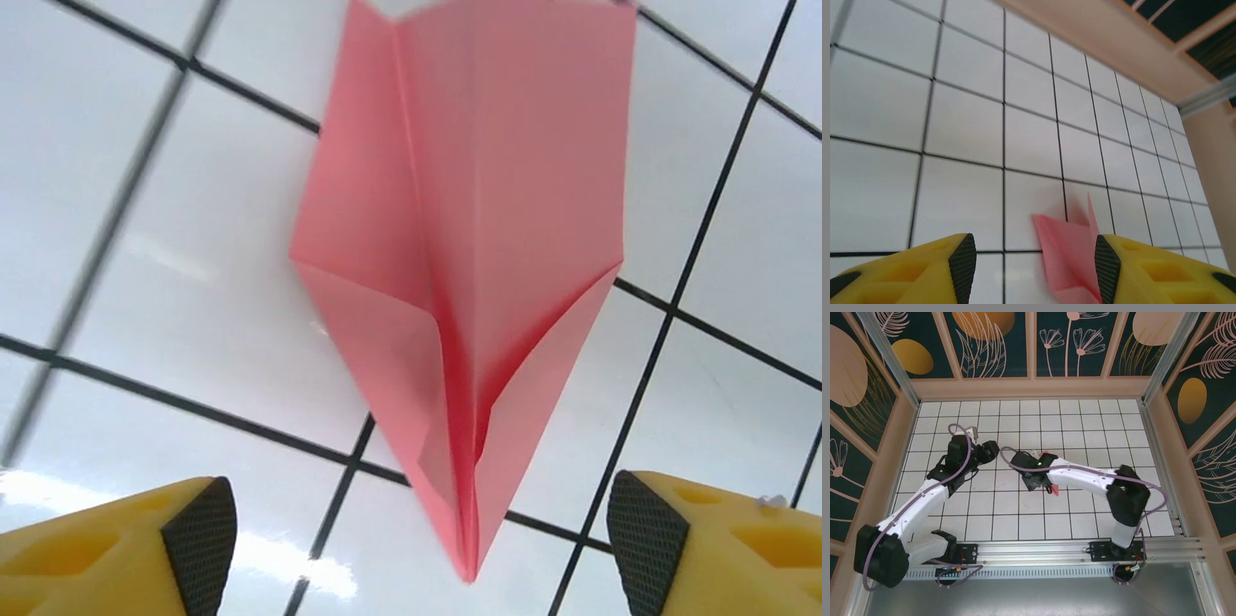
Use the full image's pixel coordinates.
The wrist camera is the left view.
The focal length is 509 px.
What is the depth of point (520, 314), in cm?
18.6
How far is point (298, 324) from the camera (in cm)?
17.0
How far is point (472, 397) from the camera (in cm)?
17.7
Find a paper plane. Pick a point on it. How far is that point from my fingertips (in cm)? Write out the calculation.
Where the fingertips would meet: at (422, 501), depth ≈ 9.3 cm
Paper plane: at (475, 257), depth ≈ 17.7 cm
Ahead = object depth - fingertip depth = 17.7 - 9.3 = 8.4 cm
Right of the fingertips ≈ 2.1 cm
Down from the fingertips ≈ -5.4 cm
Distance = sqrt(ahead^2 + right^2 + down^2) = sqrt(8.4^2 + 2.1^2 + (-5.4)^2) = 10.2 cm
